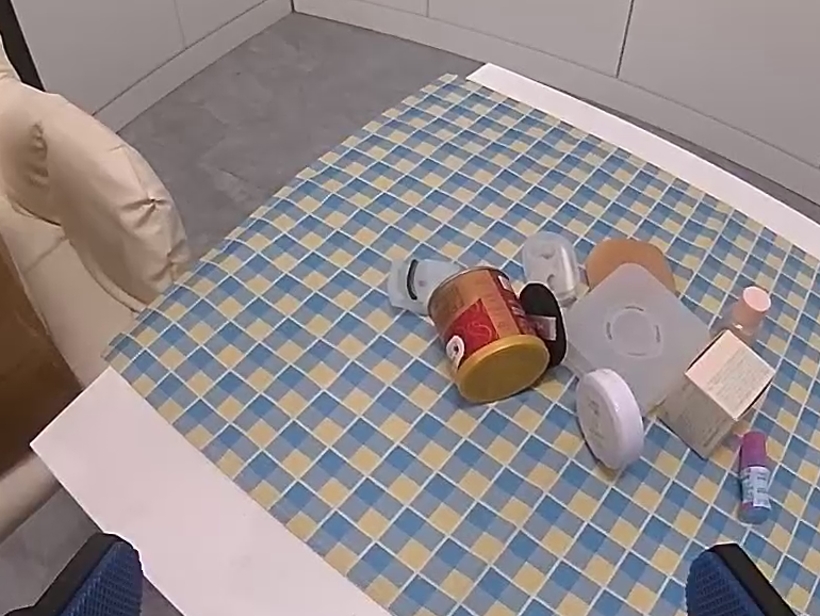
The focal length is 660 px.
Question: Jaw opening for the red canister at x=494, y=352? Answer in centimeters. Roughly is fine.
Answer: approximately 5 cm

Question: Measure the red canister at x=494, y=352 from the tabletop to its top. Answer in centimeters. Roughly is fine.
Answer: approximately 5 cm

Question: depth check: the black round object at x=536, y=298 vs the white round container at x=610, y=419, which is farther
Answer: the black round object

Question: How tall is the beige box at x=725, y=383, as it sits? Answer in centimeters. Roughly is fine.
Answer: approximately 5 cm

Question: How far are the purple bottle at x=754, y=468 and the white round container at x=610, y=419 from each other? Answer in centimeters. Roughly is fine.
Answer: approximately 11 cm

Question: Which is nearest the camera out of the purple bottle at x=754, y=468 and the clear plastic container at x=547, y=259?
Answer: the purple bottle

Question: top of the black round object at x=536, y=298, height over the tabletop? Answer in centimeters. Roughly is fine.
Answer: approximately 5 cm

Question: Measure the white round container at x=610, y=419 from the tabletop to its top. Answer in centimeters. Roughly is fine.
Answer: approximately 6 cm

